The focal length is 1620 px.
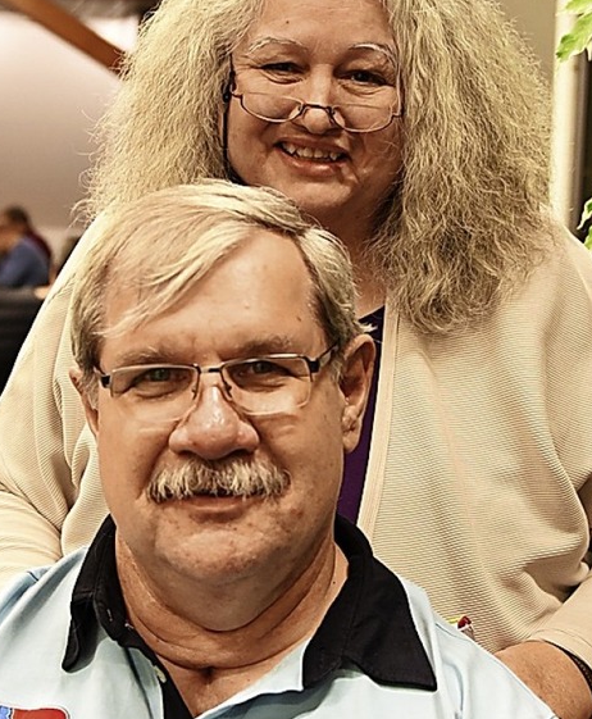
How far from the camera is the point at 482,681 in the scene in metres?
1.41

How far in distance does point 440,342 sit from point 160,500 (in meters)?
0.59

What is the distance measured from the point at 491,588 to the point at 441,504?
111 millimetres

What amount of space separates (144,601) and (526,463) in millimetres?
555

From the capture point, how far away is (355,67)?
179cm

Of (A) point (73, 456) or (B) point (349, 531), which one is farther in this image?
(A) point (73, 456)

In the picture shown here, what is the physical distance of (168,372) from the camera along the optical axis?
54.2 inches

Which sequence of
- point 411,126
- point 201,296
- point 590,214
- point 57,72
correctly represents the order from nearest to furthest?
point 201,296
point 411,126
point 590,214
point 57,72

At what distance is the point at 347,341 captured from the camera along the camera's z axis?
1.46m

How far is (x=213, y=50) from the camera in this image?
1869mm

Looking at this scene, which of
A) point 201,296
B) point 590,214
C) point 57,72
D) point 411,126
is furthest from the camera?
point 57,72

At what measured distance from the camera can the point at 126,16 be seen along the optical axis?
6.31 metres

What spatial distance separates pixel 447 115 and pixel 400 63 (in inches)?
3.1

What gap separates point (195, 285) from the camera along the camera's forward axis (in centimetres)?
137

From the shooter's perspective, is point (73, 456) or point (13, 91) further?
point (13, 91)

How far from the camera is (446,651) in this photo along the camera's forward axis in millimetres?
1435

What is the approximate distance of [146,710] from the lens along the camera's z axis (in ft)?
4.69

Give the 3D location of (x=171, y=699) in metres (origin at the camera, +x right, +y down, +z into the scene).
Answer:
(-0.11, 0.30, 1.43)

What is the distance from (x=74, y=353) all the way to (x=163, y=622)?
10.1 inches

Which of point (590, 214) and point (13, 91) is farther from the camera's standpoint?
point (13, 91)

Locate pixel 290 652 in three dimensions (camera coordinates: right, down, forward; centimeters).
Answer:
(-1, 26, 143)

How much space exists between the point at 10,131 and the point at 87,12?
0.56m

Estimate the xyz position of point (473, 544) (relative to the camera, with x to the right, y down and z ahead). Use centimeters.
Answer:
(20, 21, 182)
